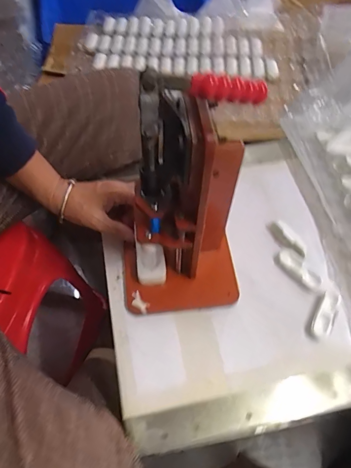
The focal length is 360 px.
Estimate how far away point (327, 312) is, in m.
0.443
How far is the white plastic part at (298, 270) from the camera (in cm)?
48.2
